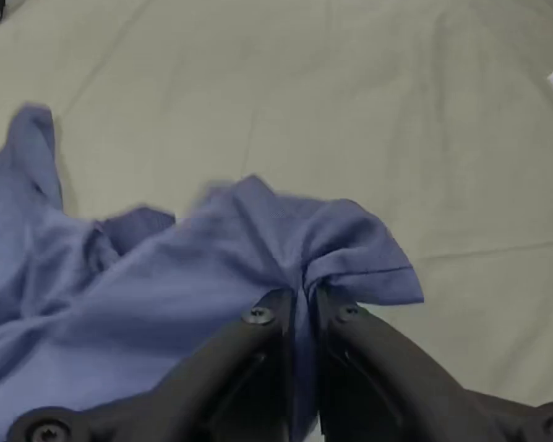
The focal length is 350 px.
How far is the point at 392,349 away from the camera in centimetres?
7.5

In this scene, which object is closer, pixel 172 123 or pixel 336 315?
pixel 336 315

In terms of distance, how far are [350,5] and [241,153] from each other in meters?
0.28

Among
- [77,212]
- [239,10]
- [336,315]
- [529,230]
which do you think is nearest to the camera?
[336,315]

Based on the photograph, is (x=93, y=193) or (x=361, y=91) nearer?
(x=93, y=193)

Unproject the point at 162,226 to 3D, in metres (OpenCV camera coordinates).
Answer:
(-0.077, 0.006, 0.234)

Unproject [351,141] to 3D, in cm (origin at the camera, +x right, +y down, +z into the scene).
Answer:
(6.1, -6.3, 27.5)

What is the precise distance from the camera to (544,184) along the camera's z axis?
0.784 feet

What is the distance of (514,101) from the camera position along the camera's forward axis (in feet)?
0.94

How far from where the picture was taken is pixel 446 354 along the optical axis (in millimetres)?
193

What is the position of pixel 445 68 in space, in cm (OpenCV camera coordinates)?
(17.8, -15.4, 31.4)

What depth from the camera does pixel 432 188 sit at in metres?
0.25

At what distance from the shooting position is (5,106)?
33.3 cm

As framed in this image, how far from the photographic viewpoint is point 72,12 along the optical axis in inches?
17.45

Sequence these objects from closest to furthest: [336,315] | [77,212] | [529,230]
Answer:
[336,315] < [529,230] < [77,212]

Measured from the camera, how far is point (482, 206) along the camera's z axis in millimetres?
236

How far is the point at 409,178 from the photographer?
25.4 cm

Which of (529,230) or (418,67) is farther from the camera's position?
(418,67)

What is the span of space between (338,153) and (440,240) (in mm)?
104

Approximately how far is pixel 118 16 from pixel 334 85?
34.8 cm

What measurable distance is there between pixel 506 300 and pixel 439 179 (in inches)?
4.15

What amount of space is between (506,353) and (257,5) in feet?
1.51

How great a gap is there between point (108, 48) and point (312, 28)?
0.844 ft
